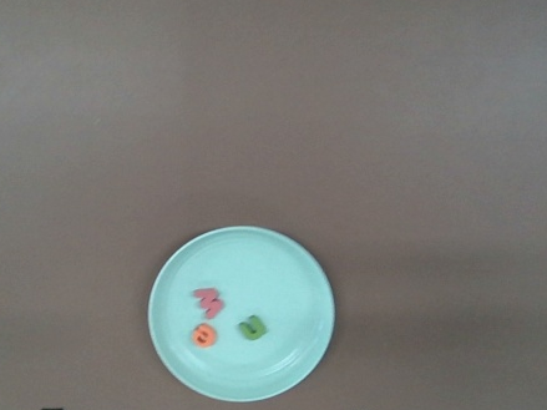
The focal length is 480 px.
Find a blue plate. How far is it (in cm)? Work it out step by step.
Position in the image: (263, 276)
Endpoints: (148, 314), (333, 314)
Apparent size = 333 − 148 = 185 px
True size ≈ 19.9 cm
Depth = focal length × true size / apparent size = 480 × 19.9 / 185 = 51.6 cm
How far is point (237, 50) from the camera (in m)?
0.486
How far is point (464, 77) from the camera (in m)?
0.489
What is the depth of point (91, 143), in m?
0.506
